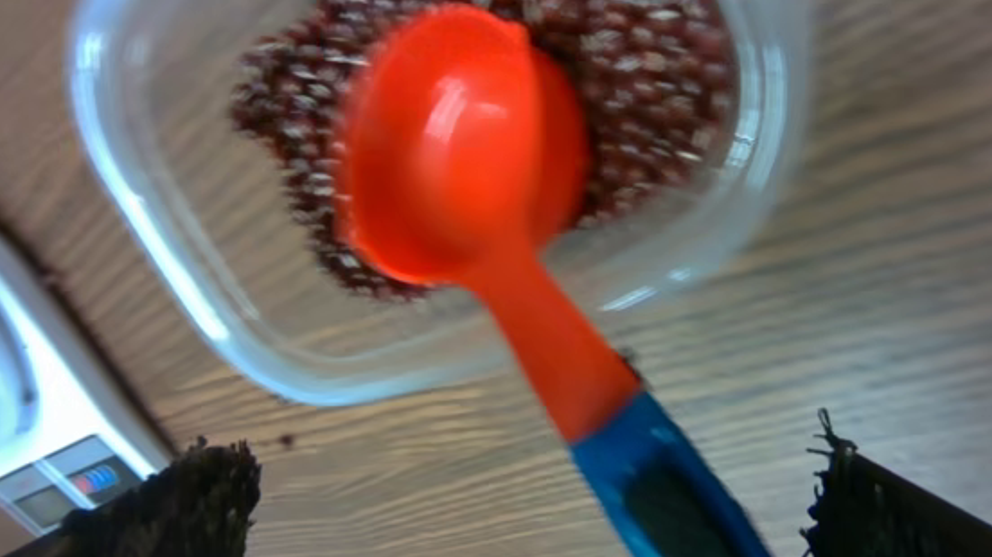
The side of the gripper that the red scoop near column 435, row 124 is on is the left.
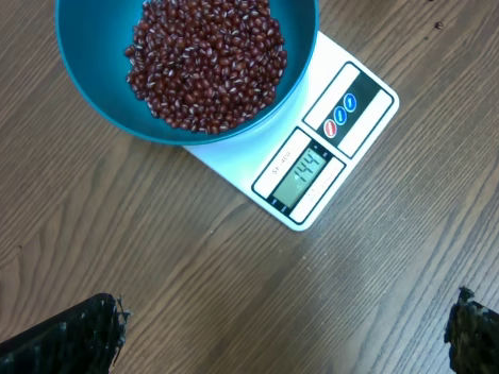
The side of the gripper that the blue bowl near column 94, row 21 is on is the left.
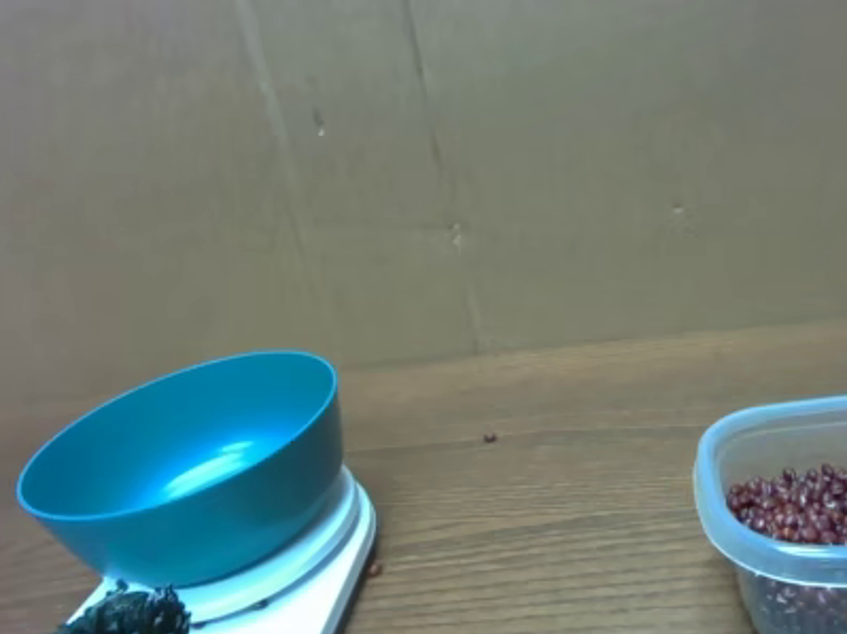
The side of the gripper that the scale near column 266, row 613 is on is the left.
